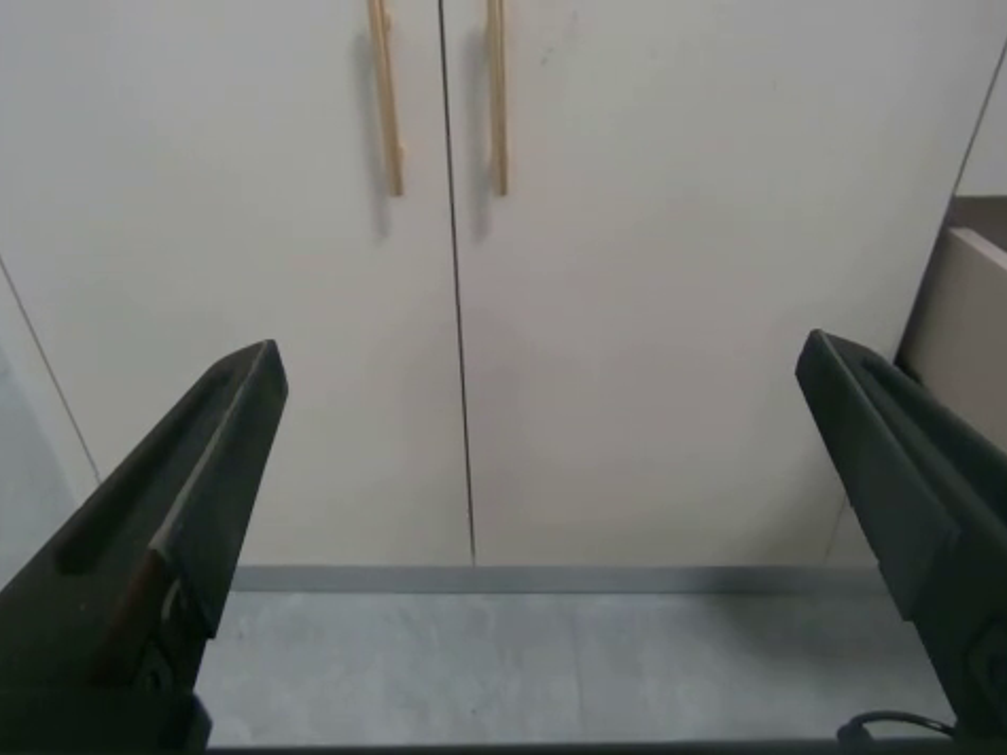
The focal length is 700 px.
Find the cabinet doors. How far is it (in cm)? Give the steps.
Location: (666, 276)
Endpoints: (461, 283), (919, 283)
Span in pixels = 919 - 461 = 458 px
Actual span ≈ 38.9 cm
Depth = focal length * actual span / span in pixels = 700 * 38.9 / 458 = 59.5 cm
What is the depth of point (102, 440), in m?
0.698
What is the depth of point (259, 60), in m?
0.494
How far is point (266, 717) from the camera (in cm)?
75.6
